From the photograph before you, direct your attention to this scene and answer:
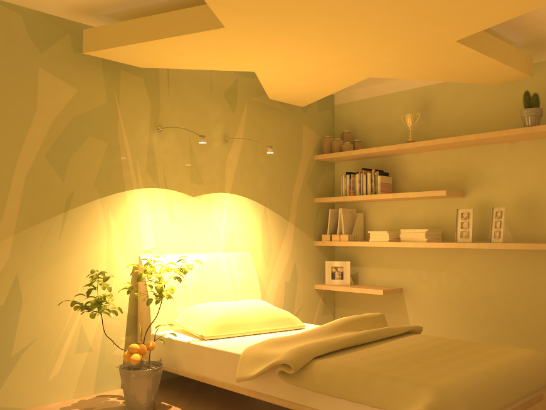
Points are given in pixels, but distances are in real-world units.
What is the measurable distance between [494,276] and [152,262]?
8.43ft

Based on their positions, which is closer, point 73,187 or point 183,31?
point 183,31

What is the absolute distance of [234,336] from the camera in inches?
137

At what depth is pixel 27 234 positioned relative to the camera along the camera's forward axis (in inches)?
131

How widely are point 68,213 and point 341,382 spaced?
2047mm

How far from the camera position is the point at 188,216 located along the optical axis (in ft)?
13.6

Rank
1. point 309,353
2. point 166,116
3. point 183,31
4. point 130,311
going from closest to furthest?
point 309,353, point 183,31, point 130,311, point 166,116

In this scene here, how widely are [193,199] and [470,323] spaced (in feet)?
7.80

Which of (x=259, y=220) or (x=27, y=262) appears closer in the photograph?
(x=27, y=262)

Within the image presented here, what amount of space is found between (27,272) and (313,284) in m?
2.59

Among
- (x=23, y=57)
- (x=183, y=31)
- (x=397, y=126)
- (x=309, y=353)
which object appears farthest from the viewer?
(x=397, y=126)

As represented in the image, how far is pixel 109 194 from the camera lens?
3.71 m

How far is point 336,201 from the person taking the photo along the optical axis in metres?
5.02

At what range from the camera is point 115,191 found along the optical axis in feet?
12.3

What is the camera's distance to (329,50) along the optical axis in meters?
3.39

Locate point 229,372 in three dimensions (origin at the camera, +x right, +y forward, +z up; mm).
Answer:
(-239, 3067, -926)

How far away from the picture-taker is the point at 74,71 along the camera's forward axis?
11.7ft

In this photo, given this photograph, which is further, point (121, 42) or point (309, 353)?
point (121, 42)

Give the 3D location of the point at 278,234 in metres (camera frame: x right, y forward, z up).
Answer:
(0.05, 4.83, -0.26)

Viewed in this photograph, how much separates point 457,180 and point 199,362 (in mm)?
2547

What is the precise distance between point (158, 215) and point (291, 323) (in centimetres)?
121

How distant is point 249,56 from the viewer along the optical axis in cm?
351

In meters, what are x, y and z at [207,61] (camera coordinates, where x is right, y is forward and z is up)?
(-0.43, 3.61, 0.93)
